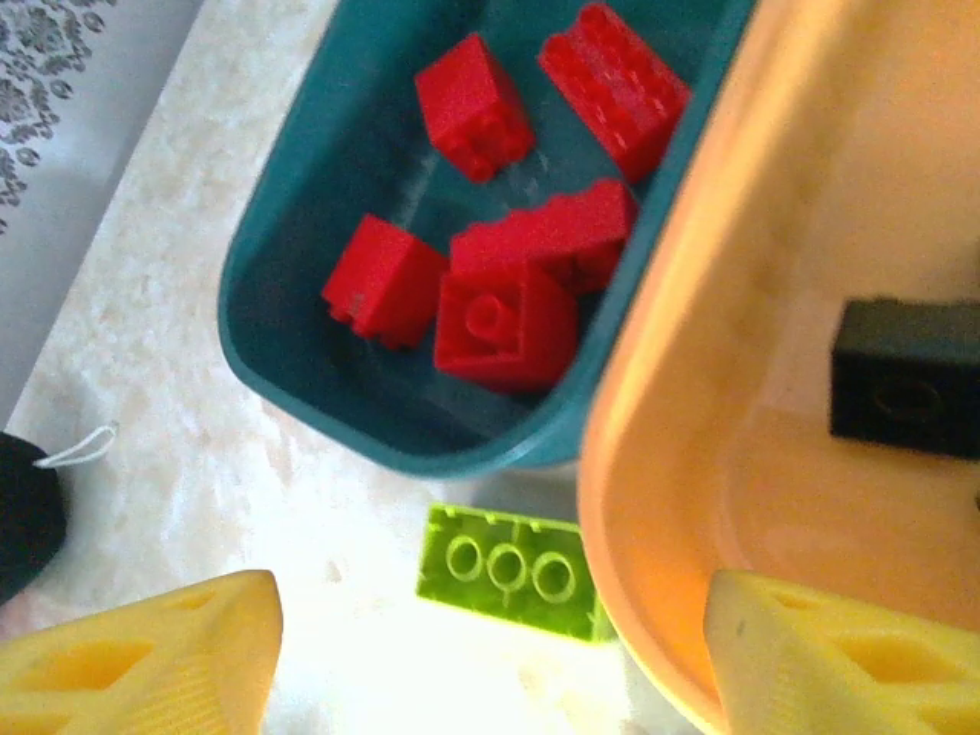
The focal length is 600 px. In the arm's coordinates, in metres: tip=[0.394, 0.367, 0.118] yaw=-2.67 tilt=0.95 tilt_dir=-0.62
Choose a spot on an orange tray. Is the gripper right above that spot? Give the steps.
Orange tray: pixel (735, 460)
Where the gripper would land: (592, 599)
Error right in the image ≈ 0.021 m
Error up in the image ≈ 0.037 m
Image right, in the arm's axes = (cos(yaw), sin(yaw)) = (cos(-2.67), sin(-2.67)) = (-0.891, -0.454)
Image up, in the arm's axes = (-sin(yaw), cos(yaw)) = (0.454, -0.891)
Move = error right · image right + error up · image up = 0.021 · (-0.891, -0.454) + 0.037 · (0.454, -0.891) = (-0.002, -0.043) m
Target = tip + move = (0.394, 0.367) + (-0.002, -0.043) = (0.392, 0.324) m
Length of the move = √((-0.002)² + (-0.043)²) = 0.043 m
Lined up (within 0.02 m)? 0.043 ≥ 0.02, so no
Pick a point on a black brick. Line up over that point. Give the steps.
Black brick: pixel (904, 375)
Where the gripper would land: (592, 599)
Error right in the image ≈ 0.064 m
Error up in the image ≈ 0.046 m
Image right, in the arm's axes = (cos(yaw), sin(yaw)) = (cos(-2.67), sin(-2.67)) = (-0.891, -0.454)
Image up, in the arm's axes = (-sin(yaw), cos(yaw)) = (0.454, -0.891)
Move = error right · image right + error up · image up = 0.064 · (-0.891, -0.454) + 0.046 · (0.454, -0.891) = (-0.036, -0.070) m
Target = tip + move = (0.394, 0.367) + (-0.036, -0.070) = (0.358, 0.297) m
Length of the move = √((-0.036)² + (-0.070)²) = 0.079 m
Lined up to begin with (within 0.02 m)? 0.079 ≥ 0.02, so no
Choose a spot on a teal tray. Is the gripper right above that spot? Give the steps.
Teal tray: pixel (398, 406)
Where the gripper would land: (592, 599)
Error right in the image ≈ -0.097 m
Error up in the image ≈ 0.071 m
Image right, in the arm's axes = (cos(yaw), sin(yaw)) = (cos(-2.67), sin(-2.67)) = (-0.891, -0.454)
Image up, in the arm's axes = (-sin(yaw), cos(yaw)) = (0.454, -0.891)
Move = error right · image right + error up · image up = -0.097 · (-0.891, -0.454) + 0.071 · (0.454, -0.891) = (0.119, -0.019) m
Target = tip + move = (0.394, 0.367) + (0.119, -0.019) = (0.513, 0.348) m
Length of the move = √(0.119² + (-0.019)²) = 0.121 m
Lined up (within 0.02 m)? 0.121 ≥ 0.02, so no
